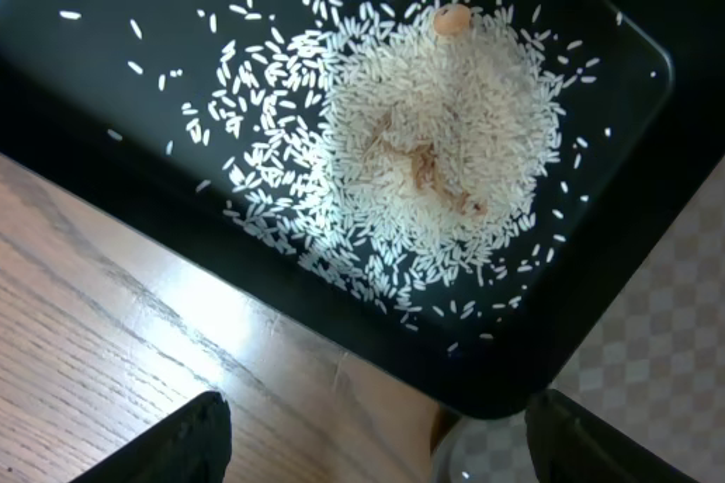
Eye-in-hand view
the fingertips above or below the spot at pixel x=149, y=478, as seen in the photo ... above
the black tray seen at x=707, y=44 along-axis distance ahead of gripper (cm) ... 13
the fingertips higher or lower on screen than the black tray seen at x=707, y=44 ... lower
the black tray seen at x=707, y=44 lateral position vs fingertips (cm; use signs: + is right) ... 13
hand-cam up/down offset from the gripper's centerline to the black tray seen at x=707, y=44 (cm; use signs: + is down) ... -7
